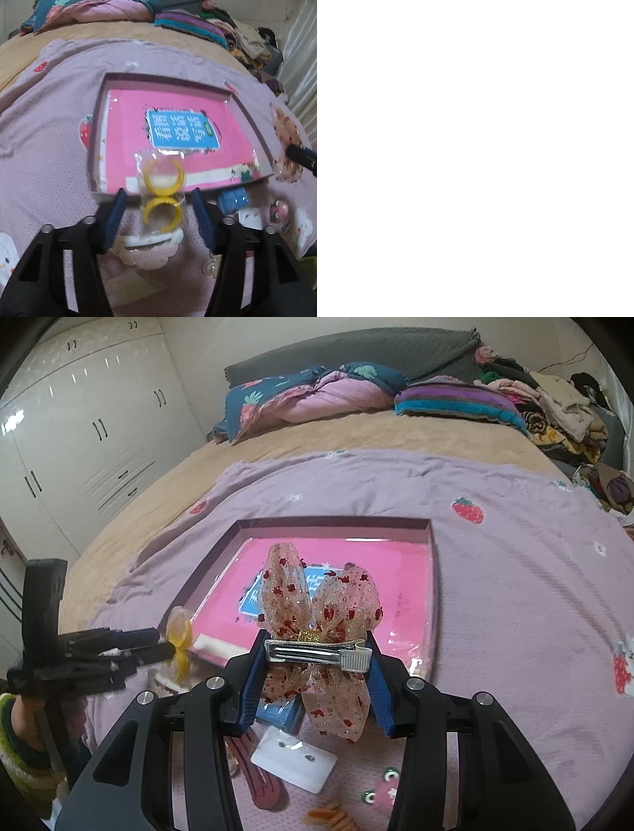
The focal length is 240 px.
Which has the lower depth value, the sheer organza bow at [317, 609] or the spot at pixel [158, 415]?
the sheer organza bow at [317, 609]

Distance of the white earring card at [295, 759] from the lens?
0.157 m

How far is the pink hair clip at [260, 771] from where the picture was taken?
0.155 m

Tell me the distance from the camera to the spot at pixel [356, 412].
1.021 m

